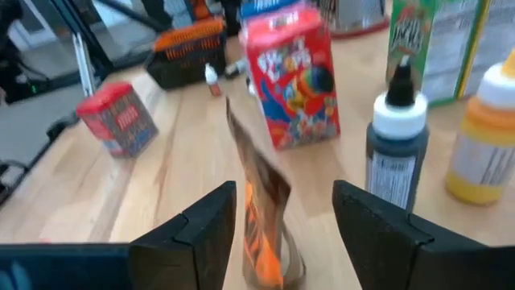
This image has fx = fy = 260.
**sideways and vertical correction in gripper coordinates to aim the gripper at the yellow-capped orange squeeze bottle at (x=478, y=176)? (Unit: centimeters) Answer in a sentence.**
The alignment correction needed for the yellow-capped orange squeeze bottle at (x=478, y=176) in the end effector's frame is 13.7 cm to the right and 2.4 cm down.

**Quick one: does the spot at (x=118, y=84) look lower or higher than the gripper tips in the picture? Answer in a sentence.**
The spot at (x=118, y=84) is higher in the picture.

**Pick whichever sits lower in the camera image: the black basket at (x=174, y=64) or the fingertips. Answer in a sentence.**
The fingertips are lower in the camera image.

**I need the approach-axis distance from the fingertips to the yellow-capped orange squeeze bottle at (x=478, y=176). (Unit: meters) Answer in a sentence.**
Depth-wise, along the approach, the yellow-capped orange squeeze bottle at (x=478, y=176) lies in front of the fingers by 0.059 m.

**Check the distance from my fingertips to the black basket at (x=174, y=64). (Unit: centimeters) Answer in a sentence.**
Right now, the black basket at (x=174, y=64) is 40.7 cm from the gripper tips.

